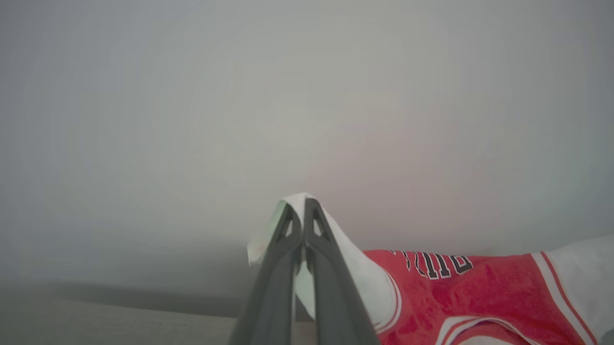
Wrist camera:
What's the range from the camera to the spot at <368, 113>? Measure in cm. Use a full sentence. Along the camera's viewing axis, the spot at <368, 113> is 26.5 centimeters out.
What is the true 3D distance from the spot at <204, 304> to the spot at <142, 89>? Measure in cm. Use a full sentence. The 3D distance between the spot at <204, 304> and the spot at <142, 89> comes to 31.0 centimeters.
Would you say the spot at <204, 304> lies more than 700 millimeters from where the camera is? no
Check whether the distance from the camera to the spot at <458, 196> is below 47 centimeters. yes
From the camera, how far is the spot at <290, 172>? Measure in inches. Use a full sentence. The spot at <290, 172> lies at roughly 9.4 inches from the camera.
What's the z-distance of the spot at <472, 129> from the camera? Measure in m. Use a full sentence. The estimated depth of the spot at <472, 129> from the camera is 0.276 meters.
